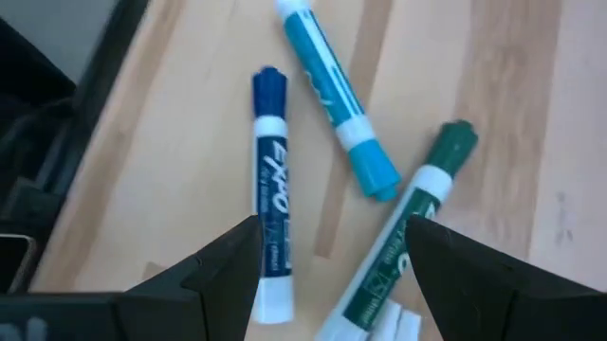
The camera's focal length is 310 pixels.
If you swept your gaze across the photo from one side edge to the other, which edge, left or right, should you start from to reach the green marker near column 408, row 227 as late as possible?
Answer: left
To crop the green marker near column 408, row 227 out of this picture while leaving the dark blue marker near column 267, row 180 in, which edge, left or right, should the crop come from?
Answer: right
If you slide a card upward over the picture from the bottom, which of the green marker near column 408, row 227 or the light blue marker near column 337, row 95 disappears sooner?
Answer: the green marker
